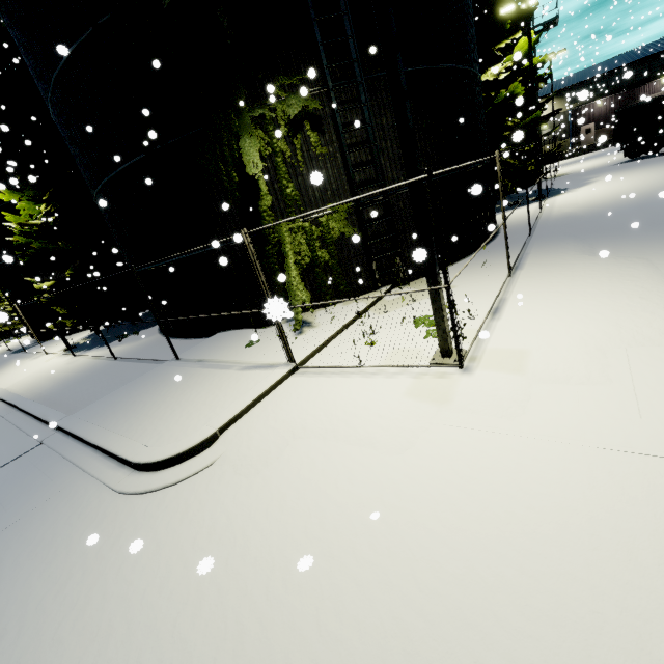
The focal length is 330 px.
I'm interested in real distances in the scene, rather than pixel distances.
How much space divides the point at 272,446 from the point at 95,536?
242 centimetres

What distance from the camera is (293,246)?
10.2 meters

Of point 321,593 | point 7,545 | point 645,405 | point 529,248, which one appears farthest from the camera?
point 529,248

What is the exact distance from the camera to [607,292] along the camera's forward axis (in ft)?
21.6

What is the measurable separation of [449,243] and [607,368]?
312 inches

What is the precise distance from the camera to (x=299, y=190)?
9742 mm

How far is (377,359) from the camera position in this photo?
6.75 metres

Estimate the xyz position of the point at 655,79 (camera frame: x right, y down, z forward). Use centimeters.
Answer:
(3739, -2922, 3841)

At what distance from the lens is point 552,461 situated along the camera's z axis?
3588mm

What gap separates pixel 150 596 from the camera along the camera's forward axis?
137 inches

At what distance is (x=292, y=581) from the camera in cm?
321

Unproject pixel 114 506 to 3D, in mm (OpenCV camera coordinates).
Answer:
(-3291, 2647, 5027)

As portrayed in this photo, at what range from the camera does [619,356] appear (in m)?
4.86

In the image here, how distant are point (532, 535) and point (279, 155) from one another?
987 cm

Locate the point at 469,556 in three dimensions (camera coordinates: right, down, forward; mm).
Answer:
(1223, 1998, 2953)

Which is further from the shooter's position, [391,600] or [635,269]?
[635,269]

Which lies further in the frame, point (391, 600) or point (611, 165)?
point (611, 165)

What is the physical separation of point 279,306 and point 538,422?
3.67 meters

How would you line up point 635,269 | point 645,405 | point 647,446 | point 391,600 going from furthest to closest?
point 635,269 → point 645,405 → point 647,446 → point 391,600

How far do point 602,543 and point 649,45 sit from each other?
233 ft

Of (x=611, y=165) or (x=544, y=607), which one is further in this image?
(x=611, y=165)

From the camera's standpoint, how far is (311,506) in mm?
3953

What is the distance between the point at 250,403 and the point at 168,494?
1953 mm
